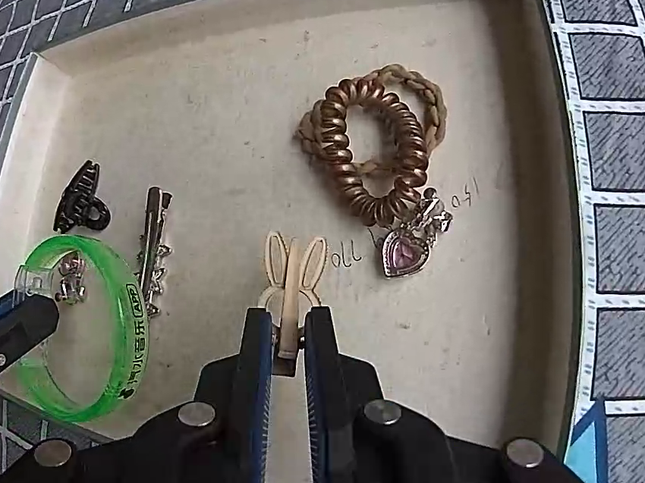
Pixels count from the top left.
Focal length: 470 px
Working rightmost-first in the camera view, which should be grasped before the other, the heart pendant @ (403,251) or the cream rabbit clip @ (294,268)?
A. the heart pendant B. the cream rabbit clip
A
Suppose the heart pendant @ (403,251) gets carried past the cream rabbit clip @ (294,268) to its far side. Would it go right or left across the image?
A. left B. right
A
